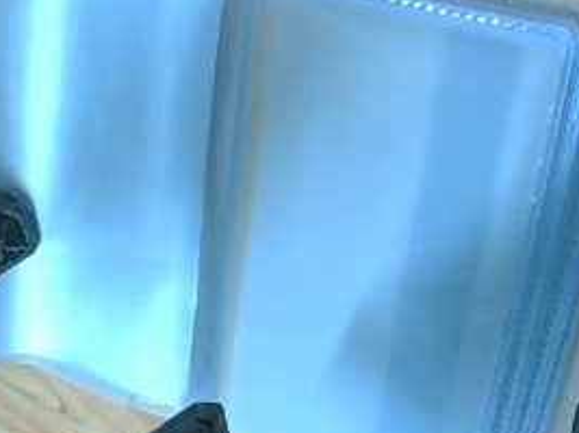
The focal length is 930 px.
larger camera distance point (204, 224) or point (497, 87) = point (204, 224)
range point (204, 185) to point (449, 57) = 2 inches
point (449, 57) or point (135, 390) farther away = point (135, 390)
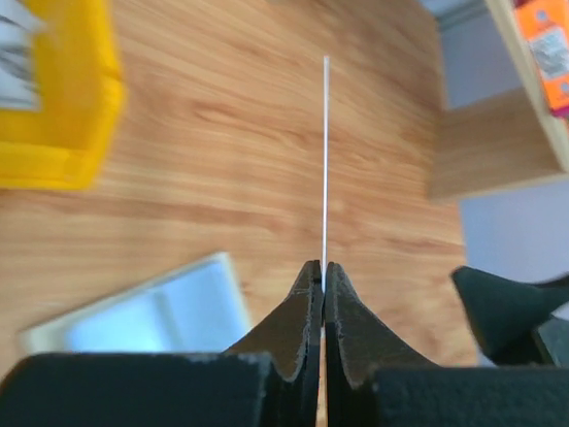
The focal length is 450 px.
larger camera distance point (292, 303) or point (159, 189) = point (159, 189)
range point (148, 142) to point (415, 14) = 24 inches
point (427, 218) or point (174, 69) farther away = point (427, 218)
